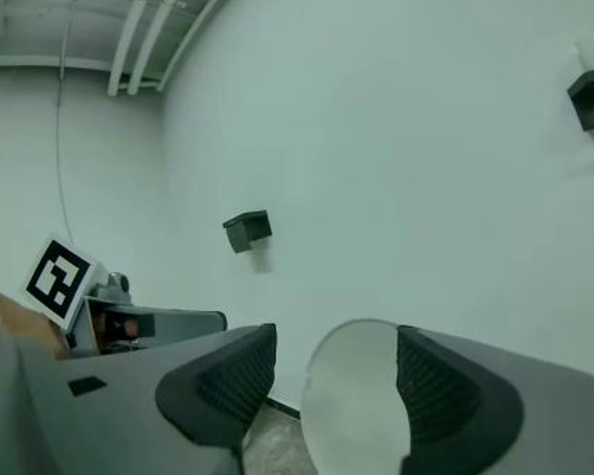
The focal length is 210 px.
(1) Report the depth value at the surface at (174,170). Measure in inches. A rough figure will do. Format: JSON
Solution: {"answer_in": 59}
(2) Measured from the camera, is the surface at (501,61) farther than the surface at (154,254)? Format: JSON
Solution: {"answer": false}
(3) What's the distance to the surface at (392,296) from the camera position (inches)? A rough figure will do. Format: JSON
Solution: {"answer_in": 21}
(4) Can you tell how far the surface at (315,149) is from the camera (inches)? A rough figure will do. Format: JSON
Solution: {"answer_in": 24}
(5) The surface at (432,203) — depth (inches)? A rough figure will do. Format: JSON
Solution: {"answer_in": 17}
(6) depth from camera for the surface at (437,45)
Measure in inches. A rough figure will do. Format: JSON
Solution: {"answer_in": 12}
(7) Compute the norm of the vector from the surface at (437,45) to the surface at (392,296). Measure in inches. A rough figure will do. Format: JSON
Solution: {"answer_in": 27}
